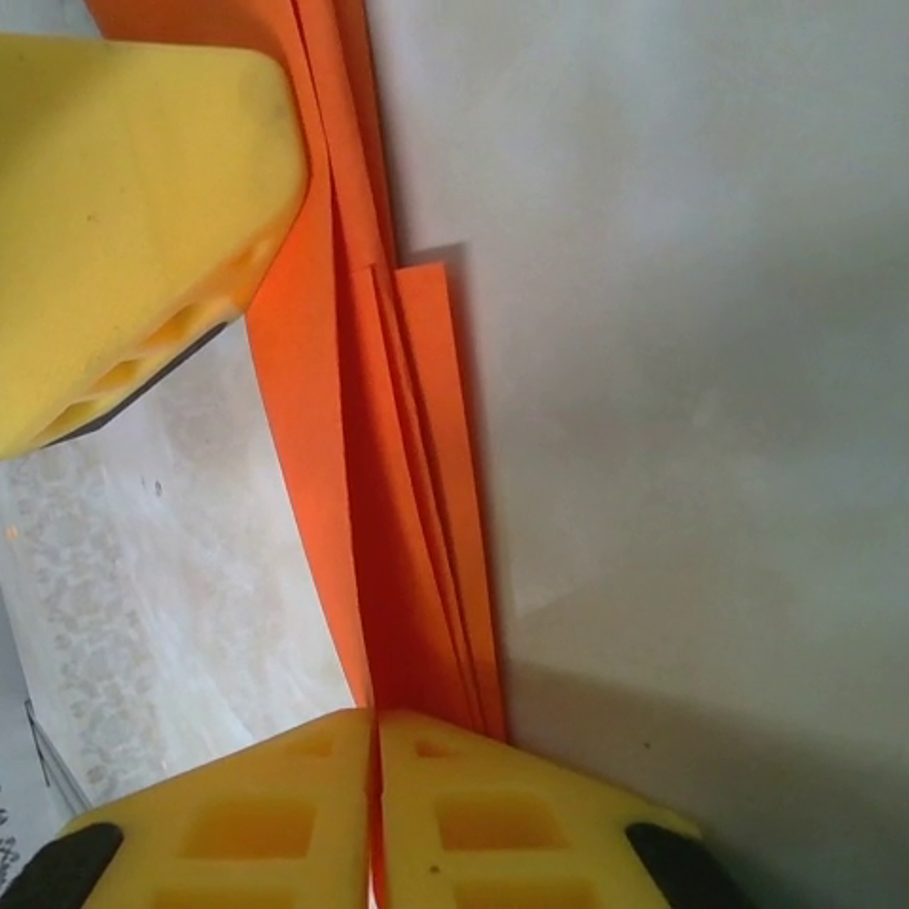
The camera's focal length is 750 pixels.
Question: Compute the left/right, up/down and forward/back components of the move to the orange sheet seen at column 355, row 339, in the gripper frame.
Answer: left: 3 mm / up: 50 mm / forward: 8 mm

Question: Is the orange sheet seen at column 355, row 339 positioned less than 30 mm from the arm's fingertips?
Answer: no

